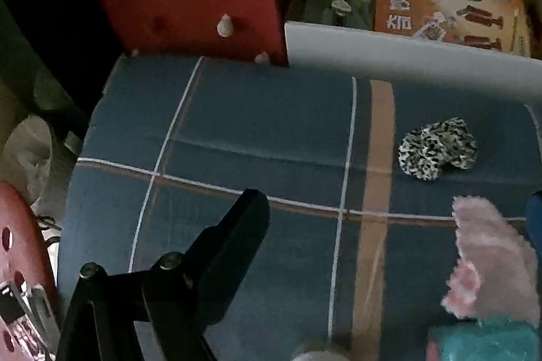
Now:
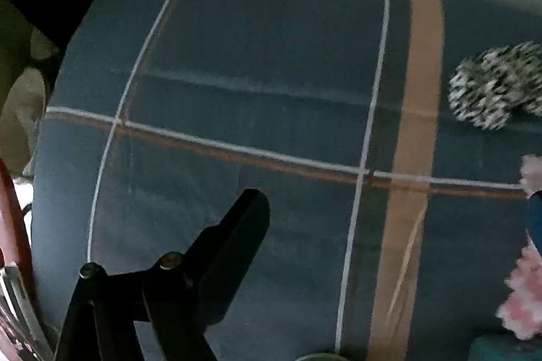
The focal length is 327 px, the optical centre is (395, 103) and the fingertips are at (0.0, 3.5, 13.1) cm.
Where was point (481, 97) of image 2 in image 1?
[420, 158]
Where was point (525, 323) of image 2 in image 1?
[460, 306]
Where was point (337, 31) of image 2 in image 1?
[319, 115]
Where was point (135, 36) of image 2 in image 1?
[163, 109]
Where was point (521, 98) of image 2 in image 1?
[447, 158]
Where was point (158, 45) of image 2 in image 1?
[184, 118]
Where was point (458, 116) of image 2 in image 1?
[406, 171]
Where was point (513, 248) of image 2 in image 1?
[449, 259]
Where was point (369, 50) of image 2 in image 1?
[343, 127]
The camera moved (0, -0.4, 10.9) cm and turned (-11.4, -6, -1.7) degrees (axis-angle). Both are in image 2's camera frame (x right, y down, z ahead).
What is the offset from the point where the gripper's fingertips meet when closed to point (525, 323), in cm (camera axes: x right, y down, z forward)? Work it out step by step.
In image 1: (460, 306)
Lens distortion: too large to triangulate
Estimated depth ≈ 14.9 cm
Right of the camera ≈ 7.7 cm
Down from the camera ≈ 13.0 cm
From the fingertips = (right, down, depth) − fingertips = (7.7, 13.0, 14.9) − (0.0, 3.5, 13.1) = (7.7, 9.5, 1.8) cm
Between the fingers? no
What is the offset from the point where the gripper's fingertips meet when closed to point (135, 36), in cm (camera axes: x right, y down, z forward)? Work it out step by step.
In image 1: (163, 109)
Lens distortion: too large to triangulate
Estimated depth ≈ 21.6 cm
Right of the camera ≈ -23.1 cm
Down from the camera ≈ -6.0 cm
From the fingertips = (right, down, depth) − fingertips = (-23.1, -6.0, 21.6) − (0.0, 3.5, 13.1) = (-23.1, -9.5, 8.5) cm
Between the fingers? no
